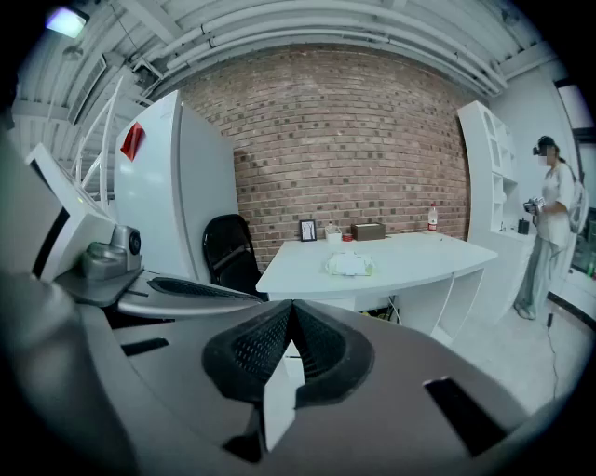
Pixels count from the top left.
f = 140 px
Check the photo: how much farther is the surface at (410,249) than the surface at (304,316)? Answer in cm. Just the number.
53.0
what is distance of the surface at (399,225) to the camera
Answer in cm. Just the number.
92.6
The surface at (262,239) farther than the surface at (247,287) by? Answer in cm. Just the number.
26.6
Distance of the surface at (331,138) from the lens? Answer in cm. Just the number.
83.6
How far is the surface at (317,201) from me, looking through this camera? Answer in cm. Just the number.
93.5
